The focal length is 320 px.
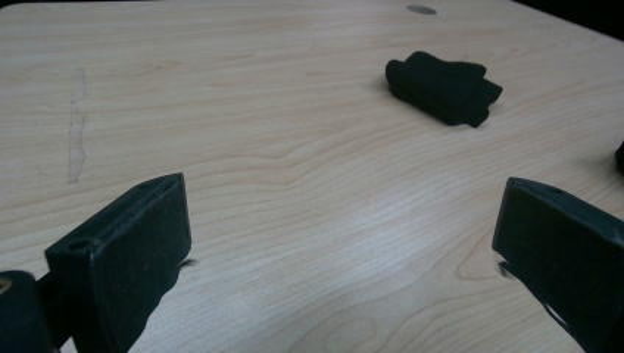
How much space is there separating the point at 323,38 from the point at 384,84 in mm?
119

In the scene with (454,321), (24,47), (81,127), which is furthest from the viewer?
(24,47)

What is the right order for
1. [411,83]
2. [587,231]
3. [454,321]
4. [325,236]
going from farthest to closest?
[411,83]
[325,236]
[454,321]
[587,231]

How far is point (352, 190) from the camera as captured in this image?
20.1cm

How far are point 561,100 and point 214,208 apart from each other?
35.4 centimetres

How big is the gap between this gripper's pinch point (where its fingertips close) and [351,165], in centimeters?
10.7

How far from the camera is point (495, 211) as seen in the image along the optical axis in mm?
200

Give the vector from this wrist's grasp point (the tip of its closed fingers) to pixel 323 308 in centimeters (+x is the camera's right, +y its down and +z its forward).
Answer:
(-0.5, 5.2, 3.1)

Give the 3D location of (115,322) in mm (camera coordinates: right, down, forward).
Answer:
(-37, 28, 60)

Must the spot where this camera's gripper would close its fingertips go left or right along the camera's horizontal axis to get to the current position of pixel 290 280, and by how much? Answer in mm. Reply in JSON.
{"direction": "left", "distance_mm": 20}

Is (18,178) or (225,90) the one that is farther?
(225,90)

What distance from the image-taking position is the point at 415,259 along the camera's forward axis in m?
0.17

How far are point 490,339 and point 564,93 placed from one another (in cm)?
31.7

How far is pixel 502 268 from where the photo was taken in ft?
0.55

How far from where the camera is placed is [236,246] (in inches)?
6.45

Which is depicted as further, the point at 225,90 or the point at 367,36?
the point at 367,36

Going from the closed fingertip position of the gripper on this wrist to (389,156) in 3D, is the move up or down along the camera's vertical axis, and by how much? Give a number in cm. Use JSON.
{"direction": "up", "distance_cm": 2.2}

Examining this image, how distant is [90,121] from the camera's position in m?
0.23

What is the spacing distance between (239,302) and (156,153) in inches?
4.69

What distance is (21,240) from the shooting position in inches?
6.08

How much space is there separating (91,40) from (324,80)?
0.791 ft

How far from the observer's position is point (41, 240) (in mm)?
155

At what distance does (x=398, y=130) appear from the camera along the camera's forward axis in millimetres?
255

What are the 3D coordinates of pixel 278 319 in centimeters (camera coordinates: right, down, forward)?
(-1.5, 6.2, 13.9)

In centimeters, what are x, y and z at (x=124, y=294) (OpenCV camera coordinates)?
(-3.7, 2.3, 6.3)

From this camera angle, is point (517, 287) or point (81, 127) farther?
point (81, 127)

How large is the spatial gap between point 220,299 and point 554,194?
13.0 centimetres
